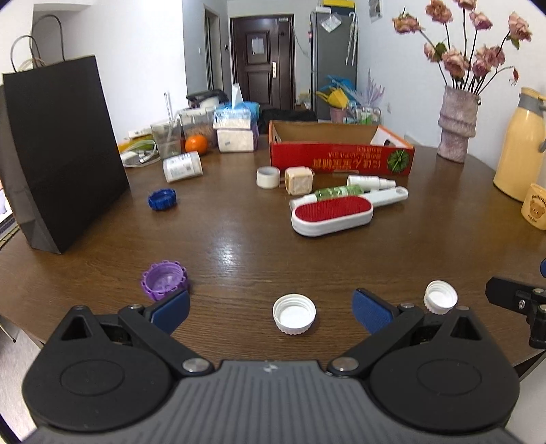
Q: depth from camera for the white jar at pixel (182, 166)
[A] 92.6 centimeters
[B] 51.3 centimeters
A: B
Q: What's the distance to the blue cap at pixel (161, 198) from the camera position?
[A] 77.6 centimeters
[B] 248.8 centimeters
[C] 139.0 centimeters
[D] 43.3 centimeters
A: D
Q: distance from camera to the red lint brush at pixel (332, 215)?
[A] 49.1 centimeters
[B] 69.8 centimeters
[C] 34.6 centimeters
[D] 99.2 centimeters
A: C
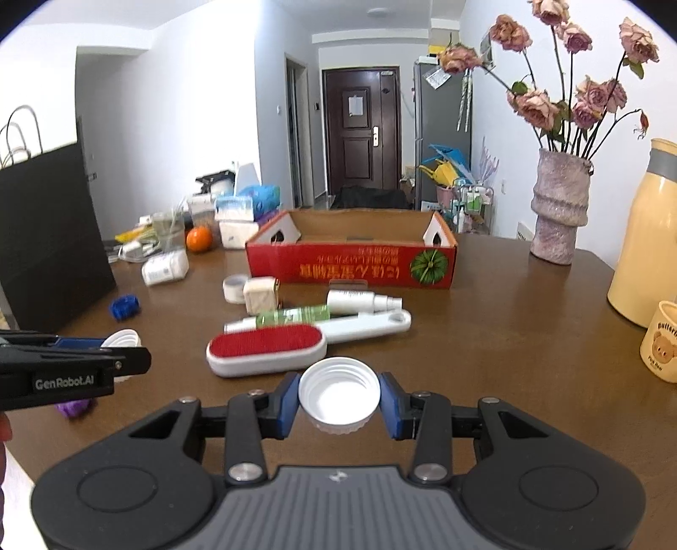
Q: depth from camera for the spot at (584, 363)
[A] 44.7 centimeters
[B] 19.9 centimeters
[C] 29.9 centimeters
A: C
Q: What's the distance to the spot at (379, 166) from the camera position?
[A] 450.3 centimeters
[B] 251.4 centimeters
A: A
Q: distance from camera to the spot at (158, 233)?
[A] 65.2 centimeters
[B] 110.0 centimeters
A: A
